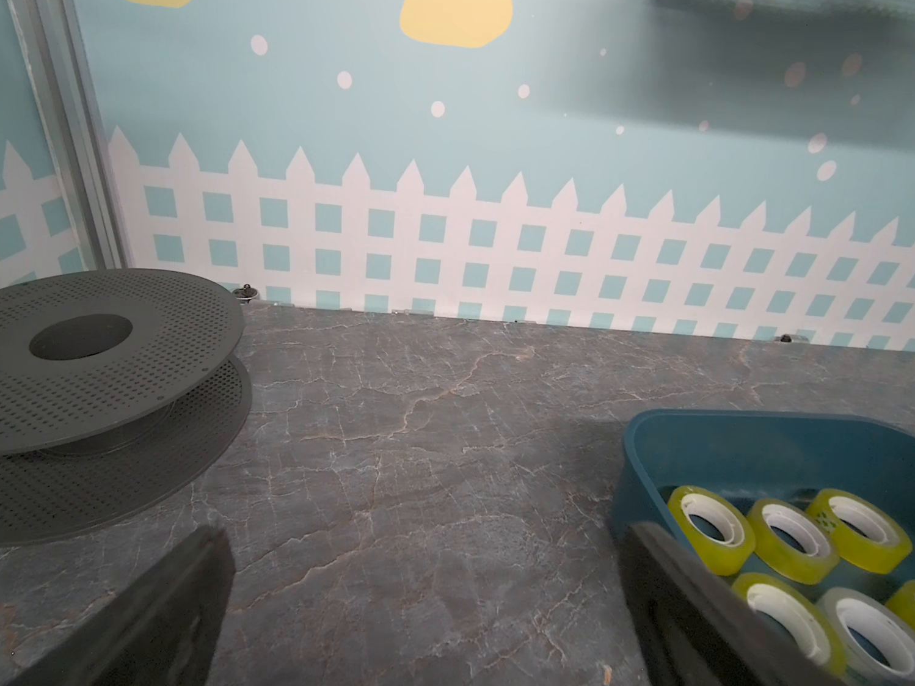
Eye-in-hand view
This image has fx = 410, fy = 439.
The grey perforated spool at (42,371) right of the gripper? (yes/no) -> no
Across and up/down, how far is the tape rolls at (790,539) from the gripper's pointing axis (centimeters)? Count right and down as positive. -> (25.7, 16.6)
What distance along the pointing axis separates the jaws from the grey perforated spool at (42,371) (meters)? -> 0.139
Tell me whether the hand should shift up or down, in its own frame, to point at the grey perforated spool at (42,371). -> down
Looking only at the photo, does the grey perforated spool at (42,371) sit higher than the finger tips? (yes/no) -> yes
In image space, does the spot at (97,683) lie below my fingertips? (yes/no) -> yes
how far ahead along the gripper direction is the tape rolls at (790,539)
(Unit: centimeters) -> 12.5
